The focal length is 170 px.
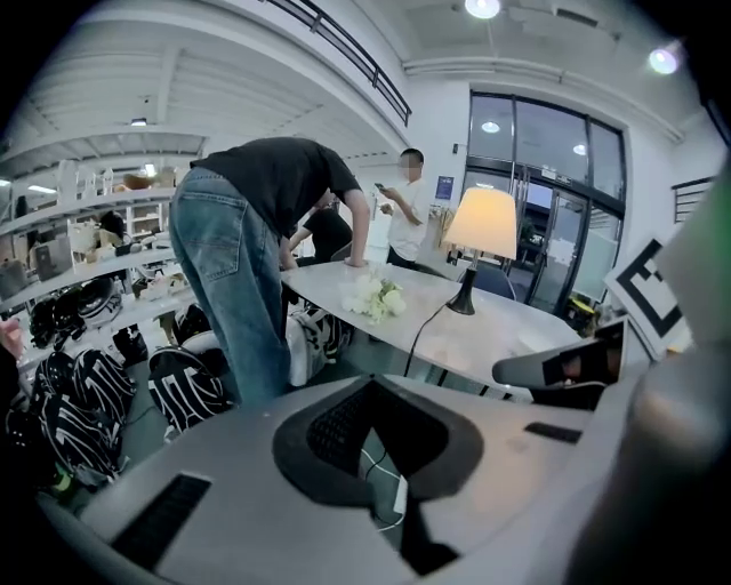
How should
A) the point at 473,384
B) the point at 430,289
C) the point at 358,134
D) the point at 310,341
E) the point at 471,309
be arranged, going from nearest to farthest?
the point at 471,309 → the point at 430,289 → the point at 310,341 → the point at 473,384 → the point at 358,134

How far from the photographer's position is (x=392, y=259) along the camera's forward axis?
1.40 m

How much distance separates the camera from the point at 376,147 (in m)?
3.00

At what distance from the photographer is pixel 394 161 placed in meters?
3.06

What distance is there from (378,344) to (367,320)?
3.719 ft

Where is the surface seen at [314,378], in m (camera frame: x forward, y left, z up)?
(1.013, 0.353, -0.563)

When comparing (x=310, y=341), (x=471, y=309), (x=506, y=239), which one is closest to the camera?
(x=506, y=239)

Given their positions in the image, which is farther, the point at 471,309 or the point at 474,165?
the point at 474,165

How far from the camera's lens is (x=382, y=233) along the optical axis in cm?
325.1

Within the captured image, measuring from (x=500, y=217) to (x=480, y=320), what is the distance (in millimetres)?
295

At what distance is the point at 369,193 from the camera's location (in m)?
3.42

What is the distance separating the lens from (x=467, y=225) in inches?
16.05

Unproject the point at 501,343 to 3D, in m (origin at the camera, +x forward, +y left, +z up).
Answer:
(0.355, -0.323, -0.128)

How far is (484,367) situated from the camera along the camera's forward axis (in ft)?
0.90

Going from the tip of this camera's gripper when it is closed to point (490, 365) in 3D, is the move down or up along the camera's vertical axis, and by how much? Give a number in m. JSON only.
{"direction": "down", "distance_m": 0.090}

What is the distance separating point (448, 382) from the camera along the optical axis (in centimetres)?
110.7

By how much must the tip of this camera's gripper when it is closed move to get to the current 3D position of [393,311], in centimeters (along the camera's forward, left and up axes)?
(30.6, -4.9, 0.4)

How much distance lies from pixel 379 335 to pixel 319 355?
0.79m

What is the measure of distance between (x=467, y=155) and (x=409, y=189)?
9.429 ft

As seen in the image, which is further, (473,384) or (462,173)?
(462,173)

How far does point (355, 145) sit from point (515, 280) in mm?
4240

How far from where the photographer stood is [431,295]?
2.005 ft

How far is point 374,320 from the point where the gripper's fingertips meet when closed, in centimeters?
28.2

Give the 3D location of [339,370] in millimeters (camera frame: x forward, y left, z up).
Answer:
(1113, 205, -545)

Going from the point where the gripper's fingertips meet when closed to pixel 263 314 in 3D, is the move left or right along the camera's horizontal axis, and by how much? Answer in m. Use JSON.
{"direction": "left", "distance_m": 0.277}

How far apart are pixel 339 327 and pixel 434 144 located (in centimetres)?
380.6

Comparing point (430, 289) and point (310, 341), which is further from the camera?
point (310, 341)
